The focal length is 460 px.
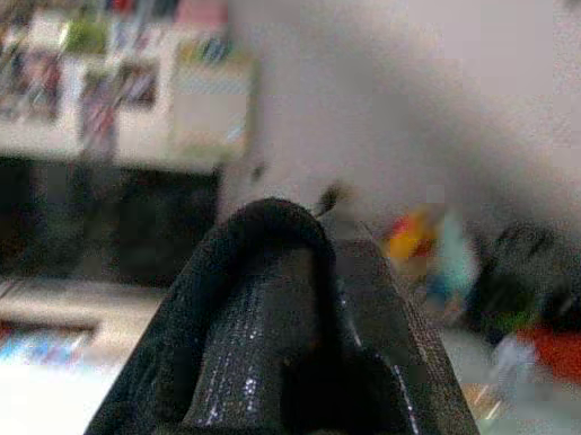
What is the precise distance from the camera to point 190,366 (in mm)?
63

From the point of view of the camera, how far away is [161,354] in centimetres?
6.4

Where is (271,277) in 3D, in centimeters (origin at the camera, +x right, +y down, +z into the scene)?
(-0.3, 0.9, 6.5)

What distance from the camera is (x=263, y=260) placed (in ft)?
0.226

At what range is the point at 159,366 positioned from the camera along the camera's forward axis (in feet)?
0.207

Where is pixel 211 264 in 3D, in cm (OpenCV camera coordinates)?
(-1.2, 0.7, 6.7)

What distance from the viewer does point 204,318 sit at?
0.065 meters

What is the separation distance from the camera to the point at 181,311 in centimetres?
6.5

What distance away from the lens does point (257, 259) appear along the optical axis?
6.9 centimetres

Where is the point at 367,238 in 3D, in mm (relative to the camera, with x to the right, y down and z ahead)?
(13, 4, 78)

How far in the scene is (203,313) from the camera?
0.065 meters

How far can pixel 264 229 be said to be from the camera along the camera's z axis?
7.0 cm
